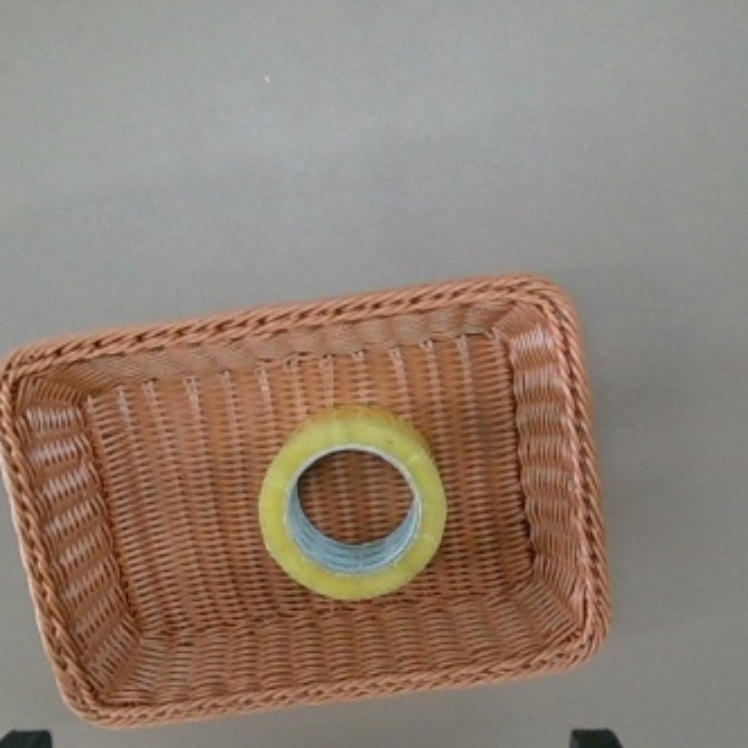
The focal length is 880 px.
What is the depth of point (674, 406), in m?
0.559
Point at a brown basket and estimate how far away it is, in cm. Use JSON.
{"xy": [140, 433], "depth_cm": 56.4}
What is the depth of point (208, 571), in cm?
58.1
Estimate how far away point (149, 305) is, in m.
0.550
